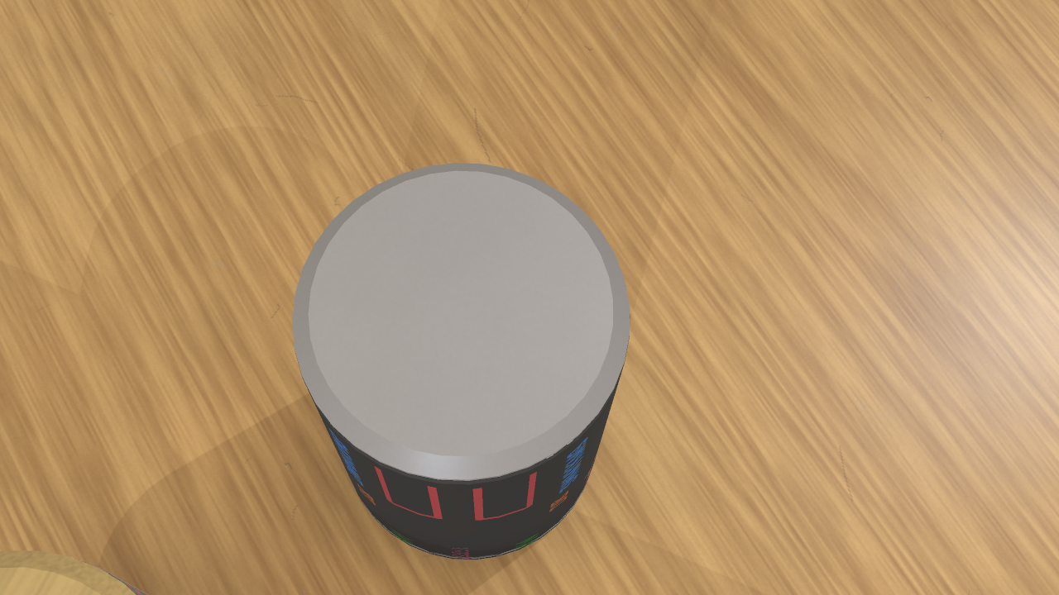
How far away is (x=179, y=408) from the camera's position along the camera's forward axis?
0.382 m

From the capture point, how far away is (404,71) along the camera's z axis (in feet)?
1.392

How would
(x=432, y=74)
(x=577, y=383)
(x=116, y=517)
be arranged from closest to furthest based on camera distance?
(x=577, y=383) < (x=116, y=517) < (x=432, y=74)

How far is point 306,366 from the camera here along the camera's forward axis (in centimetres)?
27.5

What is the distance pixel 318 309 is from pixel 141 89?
0.178 metres

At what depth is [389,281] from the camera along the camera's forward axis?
0.280m

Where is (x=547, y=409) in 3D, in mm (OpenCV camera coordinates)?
(4, 24, 270)

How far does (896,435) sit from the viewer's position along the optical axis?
384 millimetres

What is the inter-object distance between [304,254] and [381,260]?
12.5 cm

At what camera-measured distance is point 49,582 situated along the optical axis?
0.255 m

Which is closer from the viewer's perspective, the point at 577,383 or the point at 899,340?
the point at 577,383

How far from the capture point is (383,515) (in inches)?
13.38

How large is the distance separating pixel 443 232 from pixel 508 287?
0.019 metres

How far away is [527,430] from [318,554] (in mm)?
124

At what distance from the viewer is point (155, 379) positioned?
38.5 centimetres

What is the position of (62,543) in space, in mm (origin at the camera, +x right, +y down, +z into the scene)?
(-133, 70, 367)

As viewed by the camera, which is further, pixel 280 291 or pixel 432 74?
pixel 432 74
